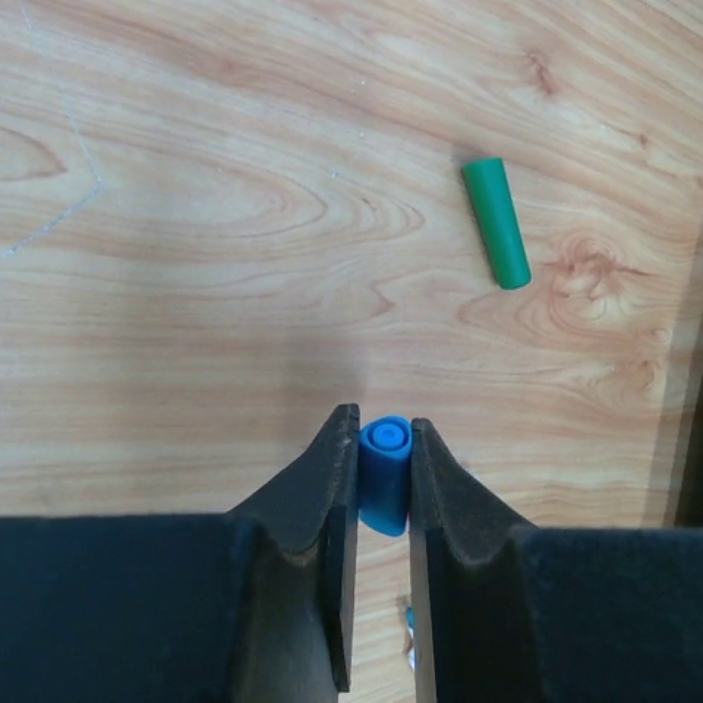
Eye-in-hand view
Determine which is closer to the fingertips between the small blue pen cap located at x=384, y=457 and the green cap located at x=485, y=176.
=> The small blue pen cap.
